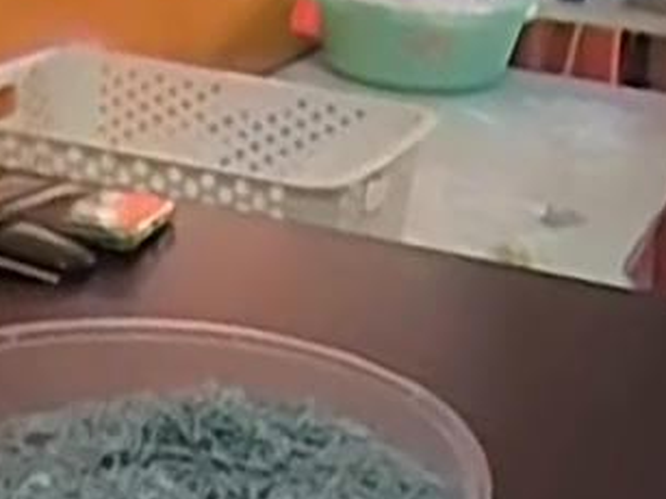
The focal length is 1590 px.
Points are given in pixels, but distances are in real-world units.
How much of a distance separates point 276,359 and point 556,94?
1050 mm

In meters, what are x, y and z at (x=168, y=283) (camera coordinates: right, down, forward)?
(-0.086, 0.018, 0.853)

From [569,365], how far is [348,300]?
0.401 ft

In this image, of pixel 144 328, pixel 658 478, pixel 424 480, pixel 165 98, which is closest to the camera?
pixel 424 480

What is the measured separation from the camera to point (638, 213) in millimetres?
1372

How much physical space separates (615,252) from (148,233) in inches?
20.62

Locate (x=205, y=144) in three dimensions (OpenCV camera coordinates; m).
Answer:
(-0.096, -0.079, 1.227)

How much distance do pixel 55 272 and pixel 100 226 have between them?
0.04 meters

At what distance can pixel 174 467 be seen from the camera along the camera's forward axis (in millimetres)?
615

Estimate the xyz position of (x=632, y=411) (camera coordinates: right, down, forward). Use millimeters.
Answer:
(159, 86, 834)

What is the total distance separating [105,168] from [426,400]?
1.466 feet

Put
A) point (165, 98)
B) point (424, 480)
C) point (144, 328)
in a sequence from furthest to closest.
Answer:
point (165, 98), point (144, 328), point (424, 480)

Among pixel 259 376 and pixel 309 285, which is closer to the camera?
pixel 259 376

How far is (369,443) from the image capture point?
614mm

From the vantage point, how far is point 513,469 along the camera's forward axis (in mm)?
831

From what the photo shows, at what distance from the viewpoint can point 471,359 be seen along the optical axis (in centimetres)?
83.8

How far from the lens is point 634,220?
1361mm

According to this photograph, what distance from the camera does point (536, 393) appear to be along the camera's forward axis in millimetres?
834

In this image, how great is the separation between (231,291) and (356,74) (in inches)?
35.76

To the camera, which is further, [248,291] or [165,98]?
[165,98]

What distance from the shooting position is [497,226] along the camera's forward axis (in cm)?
126.8

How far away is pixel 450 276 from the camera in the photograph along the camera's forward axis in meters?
0.88

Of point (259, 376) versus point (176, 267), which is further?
point (176, 267)
